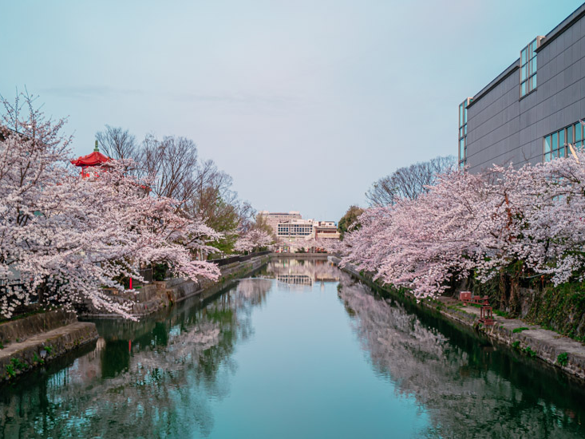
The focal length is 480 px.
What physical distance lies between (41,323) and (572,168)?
1638 centimetres

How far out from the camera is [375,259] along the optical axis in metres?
36.2

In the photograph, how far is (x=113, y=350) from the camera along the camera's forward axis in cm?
1692

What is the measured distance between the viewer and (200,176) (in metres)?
39.0

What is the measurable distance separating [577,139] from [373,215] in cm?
2065

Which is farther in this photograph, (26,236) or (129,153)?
(129,153)

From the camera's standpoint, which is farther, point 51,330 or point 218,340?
point 218,340

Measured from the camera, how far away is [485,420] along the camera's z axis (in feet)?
34.3

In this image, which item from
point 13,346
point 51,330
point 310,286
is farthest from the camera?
point 310,286

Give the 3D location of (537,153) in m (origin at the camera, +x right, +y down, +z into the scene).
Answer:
(17.94, -4.82, 34.87)

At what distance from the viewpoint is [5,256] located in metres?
13.6

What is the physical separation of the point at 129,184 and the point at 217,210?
2306cm

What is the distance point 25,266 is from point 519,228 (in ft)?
55.5

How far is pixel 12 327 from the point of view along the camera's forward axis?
537 inches

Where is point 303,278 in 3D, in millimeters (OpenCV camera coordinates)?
(1217, 6432, 51832)

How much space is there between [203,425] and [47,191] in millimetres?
8158

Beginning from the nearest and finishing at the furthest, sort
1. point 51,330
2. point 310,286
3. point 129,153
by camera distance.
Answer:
point 51,330 → point 129,153 → point 310,286

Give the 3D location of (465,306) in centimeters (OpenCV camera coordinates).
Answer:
(839, 419, 2311)

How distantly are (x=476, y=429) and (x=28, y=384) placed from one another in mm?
10837

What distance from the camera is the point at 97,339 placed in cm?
1811

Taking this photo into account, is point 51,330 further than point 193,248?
No

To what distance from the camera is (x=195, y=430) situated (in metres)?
9.92

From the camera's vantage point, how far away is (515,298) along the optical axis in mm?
19278
